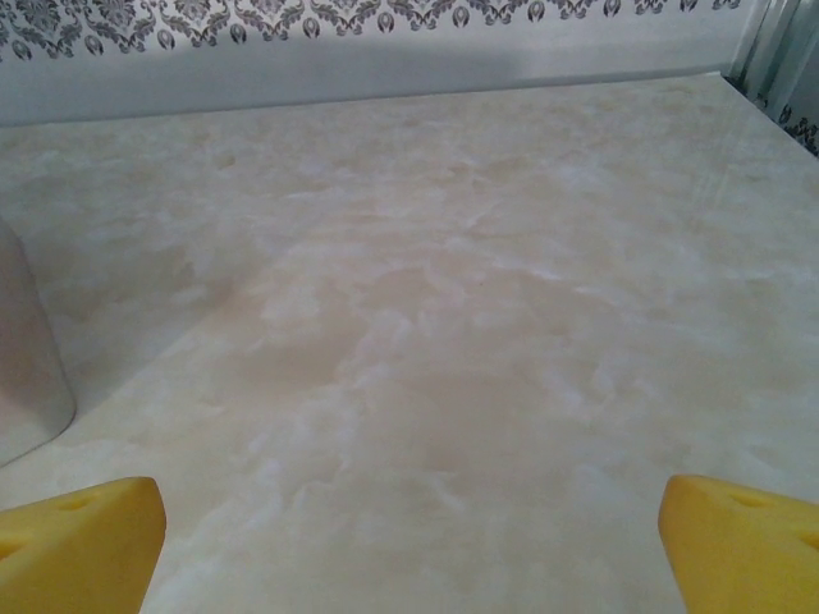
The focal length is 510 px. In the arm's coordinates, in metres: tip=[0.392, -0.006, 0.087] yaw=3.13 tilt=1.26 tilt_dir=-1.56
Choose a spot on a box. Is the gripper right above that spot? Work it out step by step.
Box: at (26, 346)
Where the gripper would land: below the picture
Gap right in the picture ≈ -0.153 m
Gap up in the picture ≈ 0.089 m
Picture right, in the arm's axes = (cos(yaw), sin(yaw)) = (cos(3.13), sin(3.13)) = (-1.000, 0.012)
Picture up, in the arm's axes = (-sin(yaw), cos(yaw)) = (-0.012, -1.000)
Move = gap right × picture right + gap up × picture up = -0.153 × (-1.000, 0.012) + 0.089 × (-0.012, -1.000) = (0.152, -0.091) m
New position = tip + move = (0.392, -0.006) + (0.152, -0.091) = (0.544, -0.097) m
Length of the move = √(0.152² + (-0.091)²) = 0.177 m
Lined up (within 0.02 m)? 0.177 ≥ 0.02, so no
